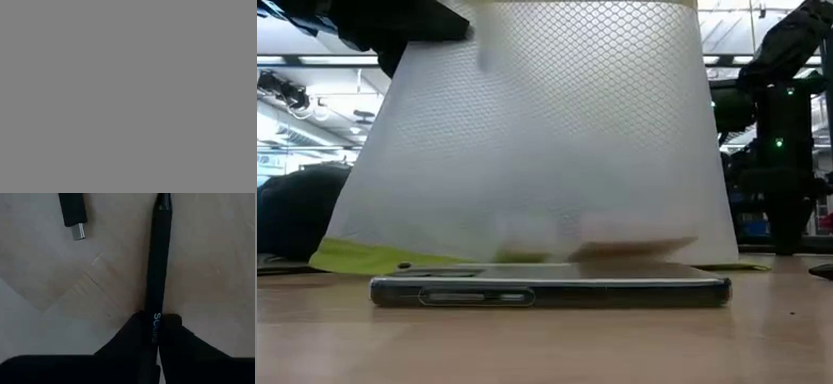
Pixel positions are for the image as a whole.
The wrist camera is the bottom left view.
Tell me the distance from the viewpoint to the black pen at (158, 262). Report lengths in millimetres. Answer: The distance from the camera to the black pen at (158, 262) is 82 millimetres.
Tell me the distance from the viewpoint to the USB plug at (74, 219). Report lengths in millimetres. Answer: The distance from the camera to the USB plug at (74, 219) is 79 millimetres.
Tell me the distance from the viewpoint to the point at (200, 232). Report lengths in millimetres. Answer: The distance from the camera to the point at (200, 232) is 82 millimetres.
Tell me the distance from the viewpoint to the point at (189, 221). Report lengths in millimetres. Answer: The distance from the camera to the point at (189, 221) is 81 millimetres.
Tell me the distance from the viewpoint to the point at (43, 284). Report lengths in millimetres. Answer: The distance from the camera to the point at (43, 284) is 90 millimetres.
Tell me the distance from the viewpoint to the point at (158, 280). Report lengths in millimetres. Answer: The distance from the camera to the point at (158, 280) is 85 millimetres.
